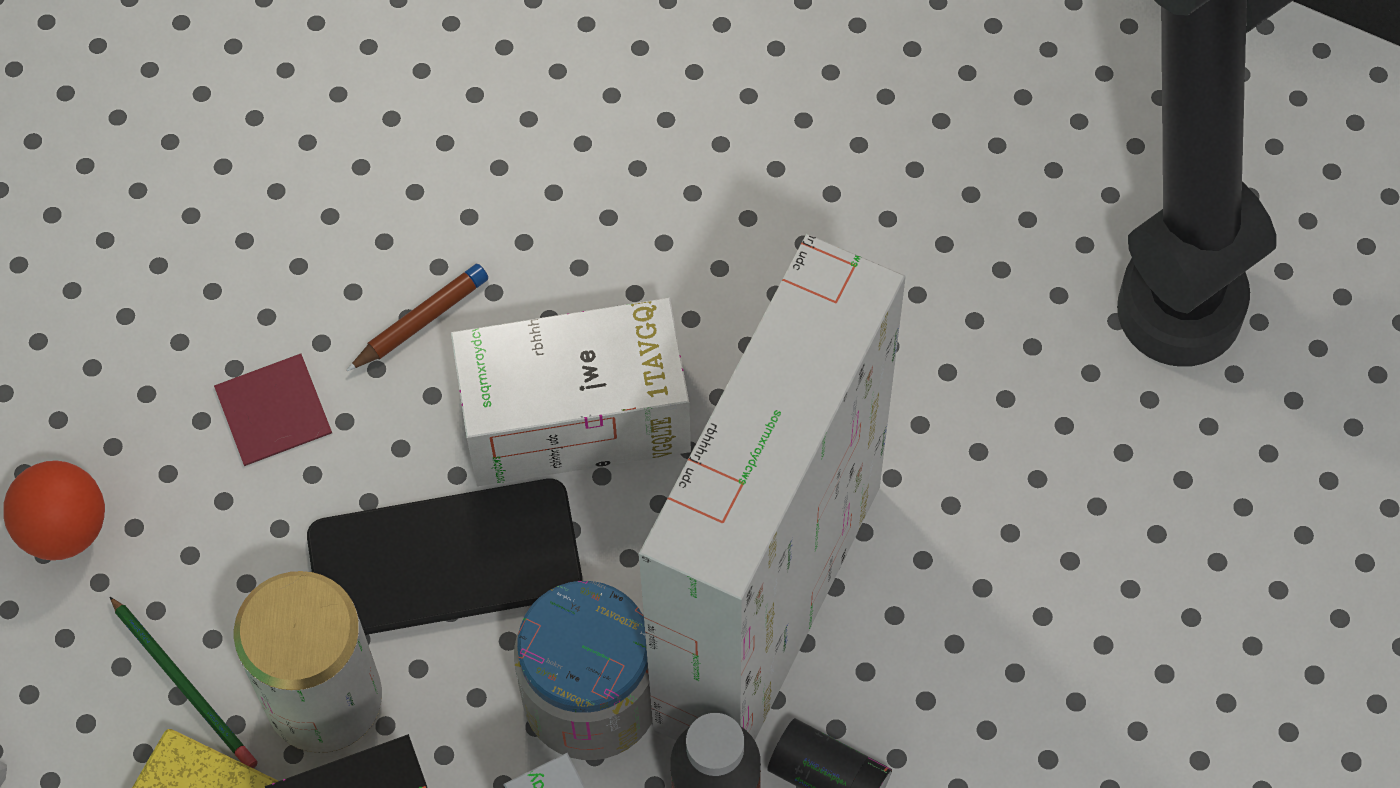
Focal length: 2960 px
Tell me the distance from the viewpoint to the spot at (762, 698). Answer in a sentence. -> It's 1.61 m away.
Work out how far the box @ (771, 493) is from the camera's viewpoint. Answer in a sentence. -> Its depth is about 1.41 m.
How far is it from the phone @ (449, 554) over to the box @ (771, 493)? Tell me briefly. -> Roughly 0.34 m.
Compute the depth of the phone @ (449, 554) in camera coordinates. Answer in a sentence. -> I'd estimate 1.69 m.
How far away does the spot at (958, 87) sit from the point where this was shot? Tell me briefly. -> Close to 1.82 m.
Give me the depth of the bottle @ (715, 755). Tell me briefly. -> 1.52 m, roughly.
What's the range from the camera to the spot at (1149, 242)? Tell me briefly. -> 1.66 m.
